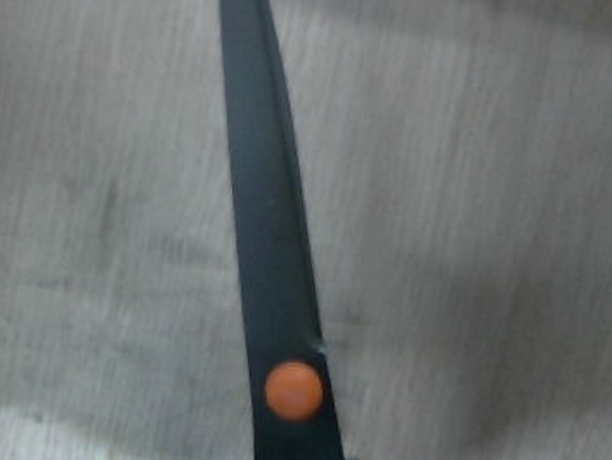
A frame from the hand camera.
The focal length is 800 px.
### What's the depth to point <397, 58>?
17.8 centimeters

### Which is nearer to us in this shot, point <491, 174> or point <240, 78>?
point <240, 78>

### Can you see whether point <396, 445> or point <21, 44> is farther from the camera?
point <396, 445>

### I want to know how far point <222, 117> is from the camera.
16.9 centimeters

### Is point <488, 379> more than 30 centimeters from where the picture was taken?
nope

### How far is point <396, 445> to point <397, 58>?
8.7 centimeters

